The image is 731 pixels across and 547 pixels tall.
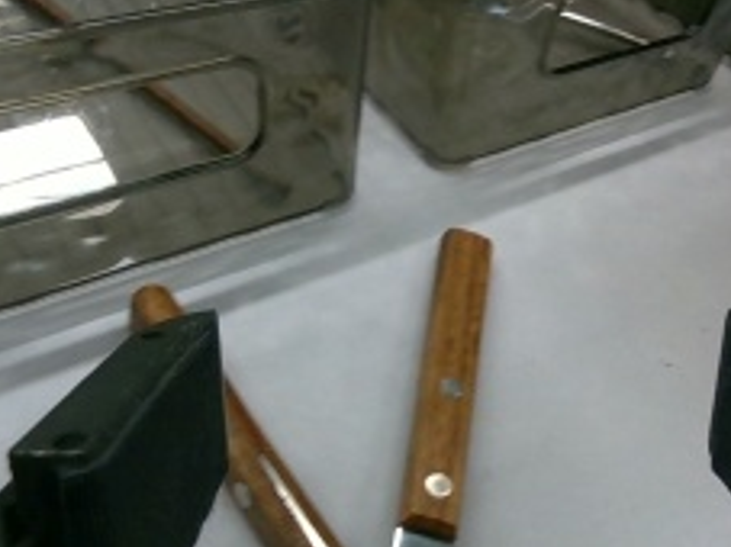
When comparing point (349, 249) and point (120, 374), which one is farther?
point (349, 249)

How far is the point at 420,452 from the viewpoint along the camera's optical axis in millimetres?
159

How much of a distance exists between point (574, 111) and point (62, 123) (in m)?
0.182

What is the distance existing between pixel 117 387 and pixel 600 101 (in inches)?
9.20

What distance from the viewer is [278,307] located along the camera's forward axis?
203mm

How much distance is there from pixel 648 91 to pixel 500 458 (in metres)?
0.177

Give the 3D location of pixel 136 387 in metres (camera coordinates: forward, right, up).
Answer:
(0.077, -0.024, -0.012)

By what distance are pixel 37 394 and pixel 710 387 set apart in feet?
0.596

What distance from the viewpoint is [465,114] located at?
23.2 cm

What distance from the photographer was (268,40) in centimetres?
17.5

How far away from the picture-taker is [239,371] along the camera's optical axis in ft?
0.616

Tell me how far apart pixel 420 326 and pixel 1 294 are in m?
0.111

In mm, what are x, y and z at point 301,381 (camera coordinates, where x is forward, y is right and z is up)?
(187, -17, -29)

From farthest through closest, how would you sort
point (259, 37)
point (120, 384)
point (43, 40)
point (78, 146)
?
point (78, 146) → point (259, 37) → point (43, 40) → point (120, 384)

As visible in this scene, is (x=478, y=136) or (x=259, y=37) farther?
(x=478, y=136)

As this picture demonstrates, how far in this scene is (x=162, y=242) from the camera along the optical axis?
0.664ft

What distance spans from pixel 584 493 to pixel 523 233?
0.304 feet

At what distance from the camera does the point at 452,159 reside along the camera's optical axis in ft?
0.806

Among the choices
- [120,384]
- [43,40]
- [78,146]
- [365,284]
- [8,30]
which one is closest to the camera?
[120,384]

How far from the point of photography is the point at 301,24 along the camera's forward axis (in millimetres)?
176

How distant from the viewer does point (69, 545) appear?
2.50 inches

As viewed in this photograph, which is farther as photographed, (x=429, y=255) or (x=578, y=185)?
(x=578, y=185)

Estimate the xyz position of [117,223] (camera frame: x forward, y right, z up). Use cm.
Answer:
(19.0, -6.5, 1.3)
